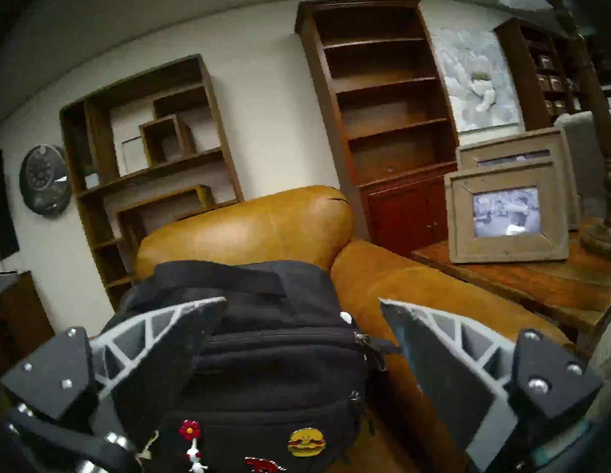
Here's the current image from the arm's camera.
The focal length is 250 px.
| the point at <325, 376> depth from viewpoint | 0.189 m |
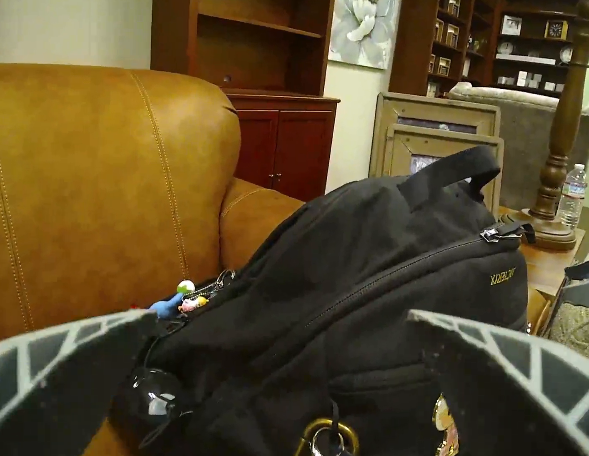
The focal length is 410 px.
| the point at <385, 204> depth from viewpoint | 0.283 m |
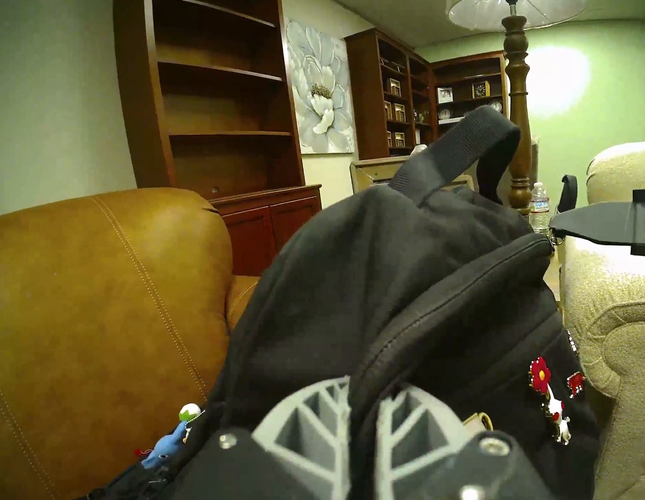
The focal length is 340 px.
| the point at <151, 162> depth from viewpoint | 1.516 m |
